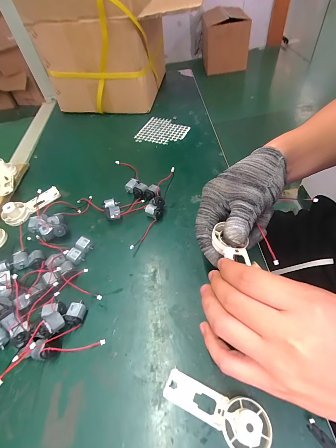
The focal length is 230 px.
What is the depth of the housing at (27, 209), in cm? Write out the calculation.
Edge pixels: (1, 218), (60, 193)
True size: about 10.7 cm
Apparent size = sqrt((60 - 1)^2 + (218 - 193)^2) = 64 px
Depth = focal length * true size / apparent size = 230 * 10.7 / 64 = 38.5 cm
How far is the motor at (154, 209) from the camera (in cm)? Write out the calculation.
Edge pixels: (161, 196), (150, 217)
True size: about 3.5 cm
Apparent size = sqrt((161 - 150)^2 + (217 - 196)^2) = 24 px
Depth = focal length * true size / apparent size = 230 * 3.5 / 24 = 33.5 cm
